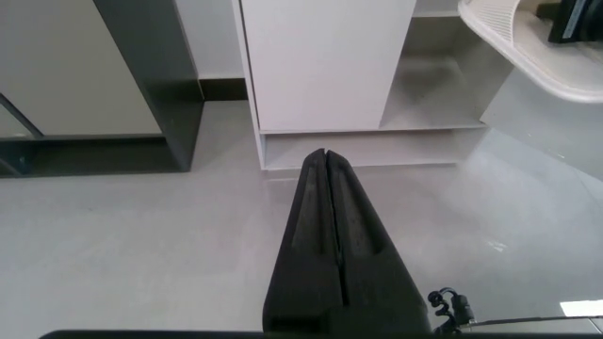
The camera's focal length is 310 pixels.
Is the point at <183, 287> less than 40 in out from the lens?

Yes.

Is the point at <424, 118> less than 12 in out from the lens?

No.

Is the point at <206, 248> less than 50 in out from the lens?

Yes.

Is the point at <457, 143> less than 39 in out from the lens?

Yes.

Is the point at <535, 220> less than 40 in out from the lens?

Yes.

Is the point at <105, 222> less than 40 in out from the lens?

Yes.

